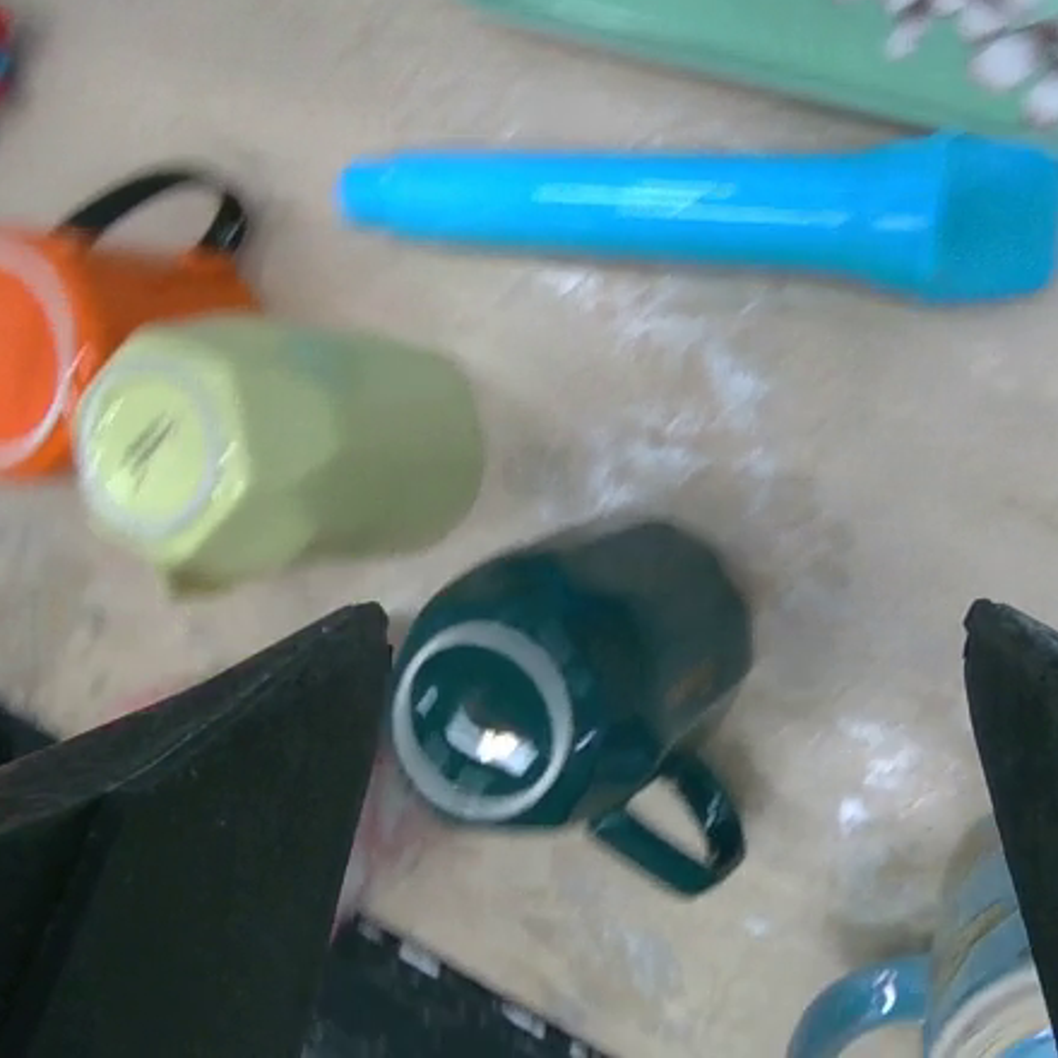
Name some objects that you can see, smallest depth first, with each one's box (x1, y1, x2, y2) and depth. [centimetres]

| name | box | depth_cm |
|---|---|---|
| light blue mug | [786, 839, 1058, 1058] | 22.8 |
| dark green mug | [390, 522, 753, 894] | 24.8 |
| light green cup | [75, 313, 483, 589] | 27.4 |

